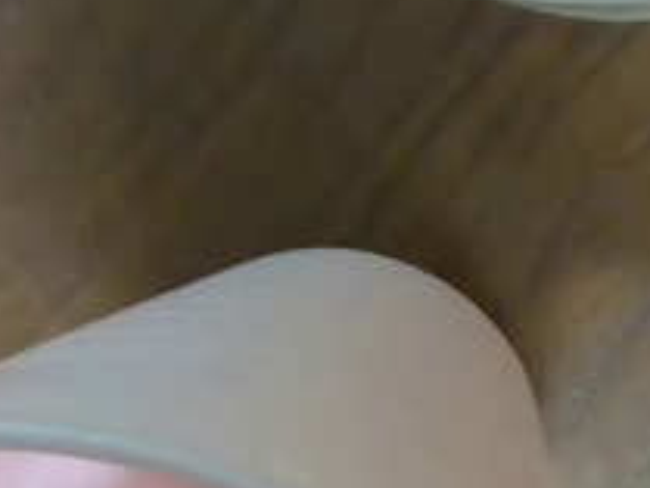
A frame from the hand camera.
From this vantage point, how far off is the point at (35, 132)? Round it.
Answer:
~17 centimeters
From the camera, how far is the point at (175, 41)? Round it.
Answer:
~16 centimeters
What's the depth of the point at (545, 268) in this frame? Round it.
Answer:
~15 centimeters
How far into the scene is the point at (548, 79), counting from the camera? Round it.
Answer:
~14 centimeters
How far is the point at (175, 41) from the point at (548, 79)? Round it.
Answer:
~5 centimeters
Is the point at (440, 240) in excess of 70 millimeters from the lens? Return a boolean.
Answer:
true
